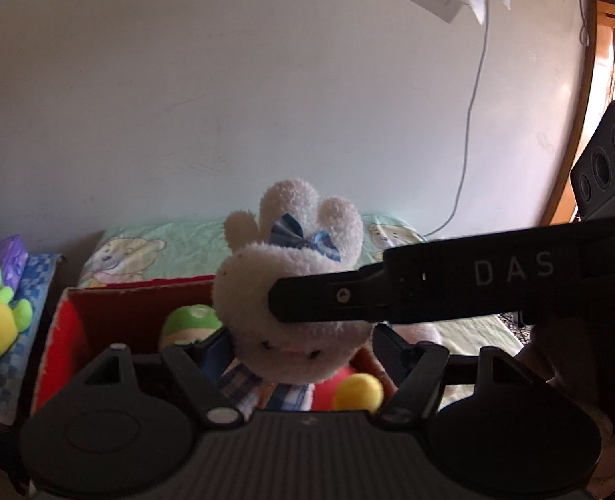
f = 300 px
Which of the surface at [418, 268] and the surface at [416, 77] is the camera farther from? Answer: The surface at [416, 77]
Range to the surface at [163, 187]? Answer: 59.3 cm
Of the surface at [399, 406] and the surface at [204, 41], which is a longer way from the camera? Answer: The surface at [204, 41]
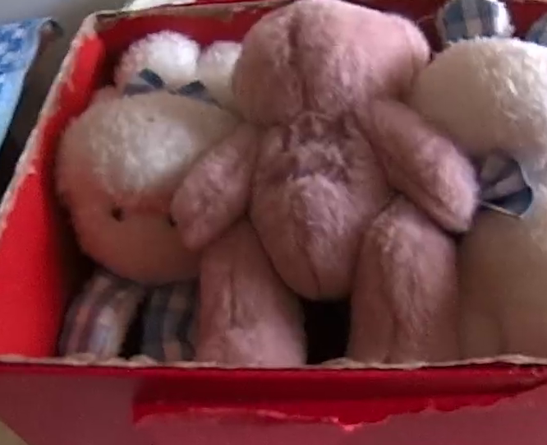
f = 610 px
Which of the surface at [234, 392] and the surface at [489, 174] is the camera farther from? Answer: The surface at [489, 174]
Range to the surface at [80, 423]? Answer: 17.7 cm
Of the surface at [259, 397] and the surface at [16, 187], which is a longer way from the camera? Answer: The surface at [16, 187]
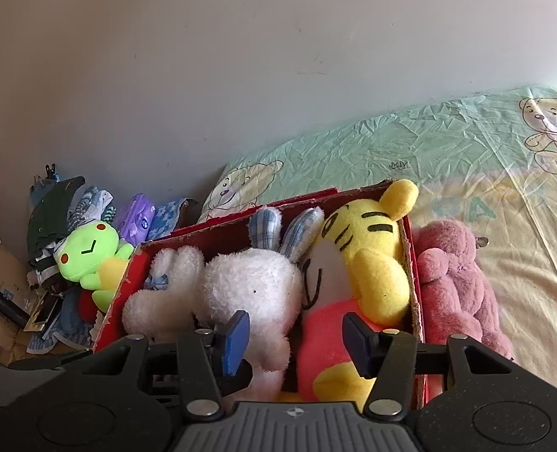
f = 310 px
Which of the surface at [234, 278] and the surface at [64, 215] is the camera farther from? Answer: The surface at [64, 215]
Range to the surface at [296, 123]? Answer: 62.8 cm
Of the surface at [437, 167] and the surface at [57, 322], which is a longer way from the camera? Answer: The surface at [57, 322]
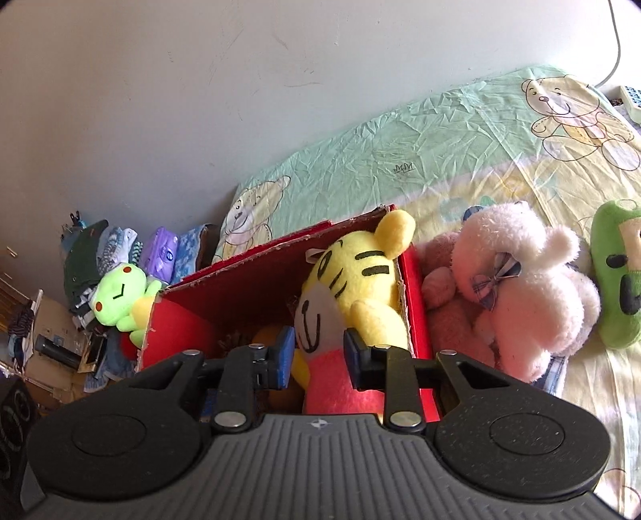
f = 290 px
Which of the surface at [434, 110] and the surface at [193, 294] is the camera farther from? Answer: The surface at [434, 110]
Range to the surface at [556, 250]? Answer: 14.2 cm
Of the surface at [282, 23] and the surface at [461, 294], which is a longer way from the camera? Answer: The surface at [282, 23]
